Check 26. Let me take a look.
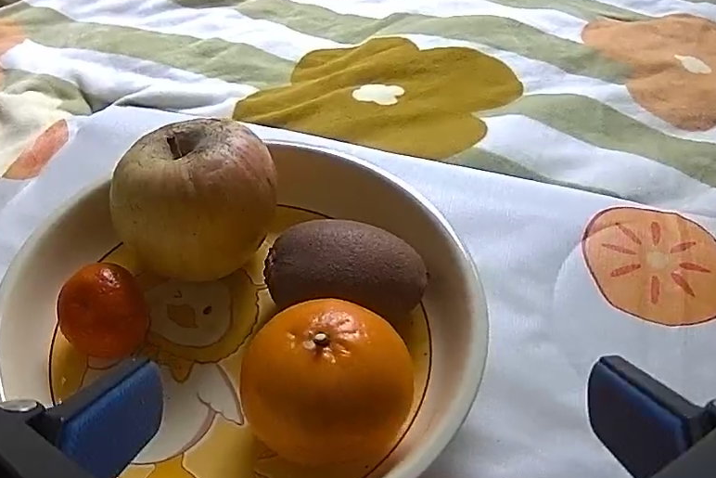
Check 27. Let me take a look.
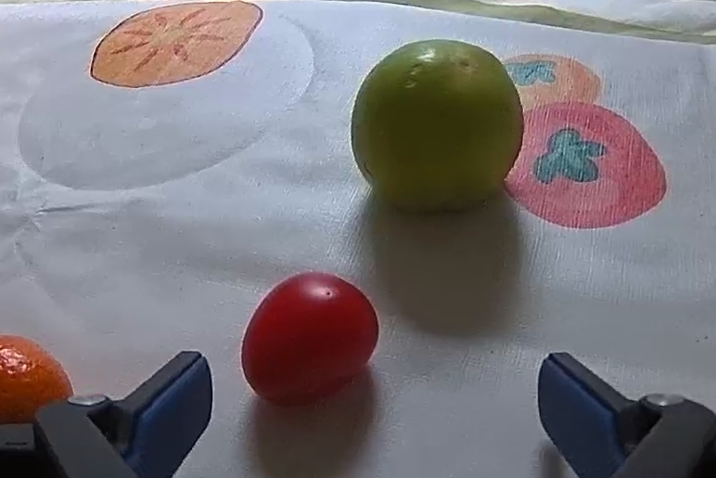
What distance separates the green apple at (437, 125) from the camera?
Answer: Around 19.2 centimeters
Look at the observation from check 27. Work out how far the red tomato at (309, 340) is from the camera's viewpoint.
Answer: Around 16.2 centimeters
